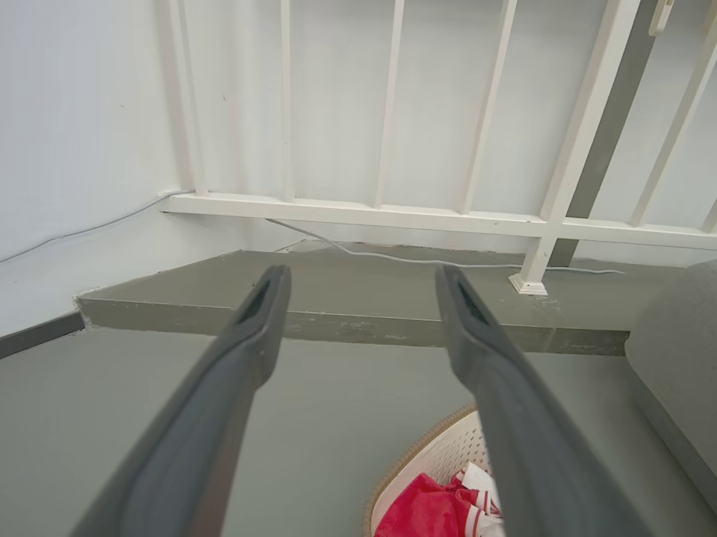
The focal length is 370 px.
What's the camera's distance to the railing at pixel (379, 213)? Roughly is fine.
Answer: 783 mm
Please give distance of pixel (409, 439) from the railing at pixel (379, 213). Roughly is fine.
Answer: 439 mm
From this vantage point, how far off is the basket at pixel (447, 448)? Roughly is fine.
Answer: 492 mm
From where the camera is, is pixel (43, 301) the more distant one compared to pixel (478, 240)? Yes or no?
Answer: no
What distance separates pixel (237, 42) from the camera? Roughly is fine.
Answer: 717 mm
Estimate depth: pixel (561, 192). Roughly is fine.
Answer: 772 mm
